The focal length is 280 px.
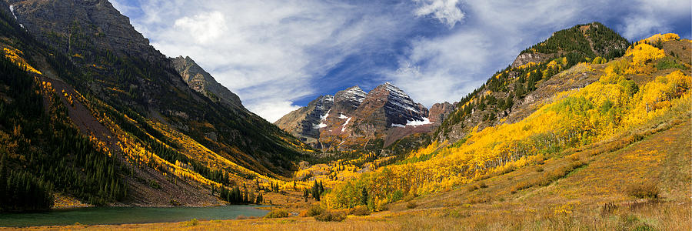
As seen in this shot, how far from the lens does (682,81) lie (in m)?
69.9

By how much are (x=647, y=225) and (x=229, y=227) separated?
29.6 metres

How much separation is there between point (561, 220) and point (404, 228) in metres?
7.56

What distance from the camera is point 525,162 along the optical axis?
69.1 m

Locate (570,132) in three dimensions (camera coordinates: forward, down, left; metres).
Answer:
(76.62, 4.75, -61.71)

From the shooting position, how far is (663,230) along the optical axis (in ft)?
30.3

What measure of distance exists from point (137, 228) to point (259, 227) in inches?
844

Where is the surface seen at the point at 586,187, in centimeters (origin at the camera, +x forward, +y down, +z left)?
(2836, 730, -2440)

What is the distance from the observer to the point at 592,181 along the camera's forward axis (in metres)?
29.5

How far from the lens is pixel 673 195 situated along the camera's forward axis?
1930 centimetres

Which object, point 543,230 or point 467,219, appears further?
point 467,219

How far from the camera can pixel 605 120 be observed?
237 feet

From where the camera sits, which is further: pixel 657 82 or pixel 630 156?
pixel 657 82

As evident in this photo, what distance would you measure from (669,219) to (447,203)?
117 ft

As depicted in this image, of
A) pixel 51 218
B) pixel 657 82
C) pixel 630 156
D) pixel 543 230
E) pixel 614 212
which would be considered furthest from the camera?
pixel 657 82

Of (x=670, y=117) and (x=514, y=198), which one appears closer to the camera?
(x=514, y=198)

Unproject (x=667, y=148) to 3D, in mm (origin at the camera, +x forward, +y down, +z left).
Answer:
(28656, 3432, -33018)

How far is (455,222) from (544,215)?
4.67m

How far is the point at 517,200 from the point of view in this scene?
33.6m

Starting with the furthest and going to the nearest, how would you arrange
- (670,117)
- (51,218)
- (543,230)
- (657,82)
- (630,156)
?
(657,82) → (51,218) → (670,117) → (630,156) → (543,230)

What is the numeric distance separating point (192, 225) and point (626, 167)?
170 ft

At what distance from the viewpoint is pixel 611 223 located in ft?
36.2

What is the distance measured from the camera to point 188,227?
3152 cm
